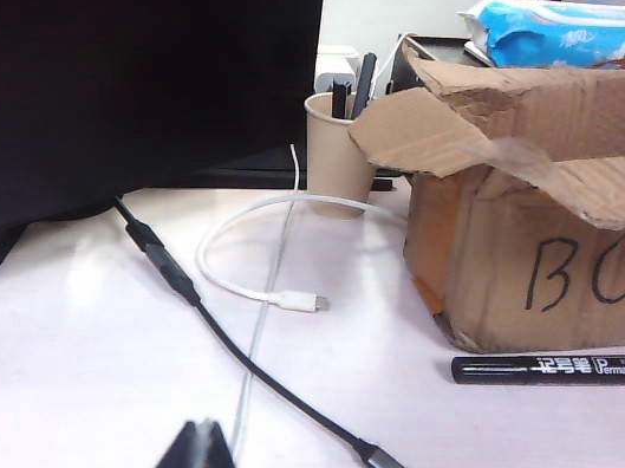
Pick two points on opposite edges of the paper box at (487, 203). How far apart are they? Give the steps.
True span ~ 18.4 cm
Edge pixels: (487, 69), (487, 351)
Apparent span = 351 - 69 = 282 px
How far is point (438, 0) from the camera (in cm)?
58.8
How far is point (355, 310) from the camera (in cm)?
35.8
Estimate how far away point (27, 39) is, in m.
0.300
